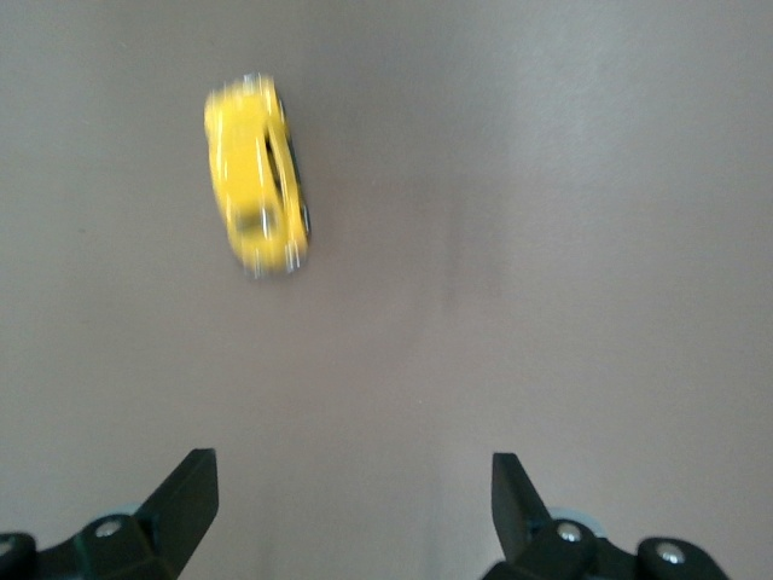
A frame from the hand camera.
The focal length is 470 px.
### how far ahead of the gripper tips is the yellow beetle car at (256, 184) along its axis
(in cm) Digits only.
8.9

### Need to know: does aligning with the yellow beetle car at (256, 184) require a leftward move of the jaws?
yes

